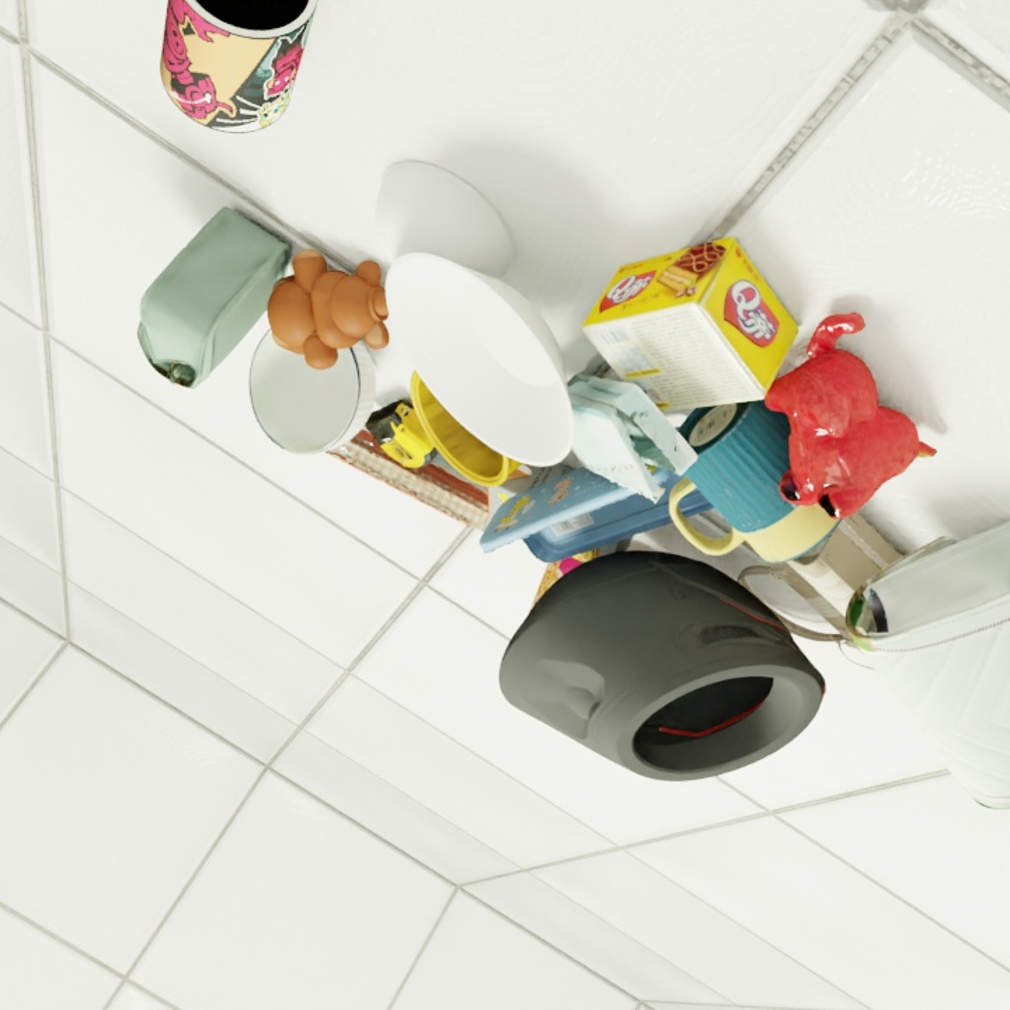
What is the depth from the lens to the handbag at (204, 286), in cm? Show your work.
Opposite edges: (269, 230), (150, 365)
Actual size across the view ≈ 14.4 cm
Size in the image = √((269 − 150)² + (365 − 230)²) = 180 px
Focal length ≈ 1290 px
Distance = focal length × actual size ÷ size in the image = 1290 × 14.4 ÷ 180 = 103.2 cm
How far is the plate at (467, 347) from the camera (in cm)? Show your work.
Opposite edges: (401, 256), (570, 453)
Actual size across the view ≈ 17.8 cm
Size in the image = √((570 − 401)² + (453 − 256)²) = 260 px
Distance = focal length × actual size ÷ size in the image = 1290 × 17.8 ÷ 260 = 88.3 cm
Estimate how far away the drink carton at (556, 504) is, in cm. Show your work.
Opposite edges: (481, 549), (631, 490)
Actual size across the view ≈ 13.9 cm
Size in the image = √((631 − 481)² + (549 − 490)²) = 161 px
Distance = focal length × actual size ÷ size in the image = 1290 × 13.9 ÷ 161 = 111.4 cm
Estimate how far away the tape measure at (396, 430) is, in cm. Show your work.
Opposite edges: (385, 406), (420, 468)
Actual size across the view ≈ 6.4 cm
Size in the image = √((420 − 385)² + (468 − 406)²) = 71 px
Distance = focal length × actual size ÷ size in the image = 1290 × 6.4 ÷ 71 = 116.3 cm
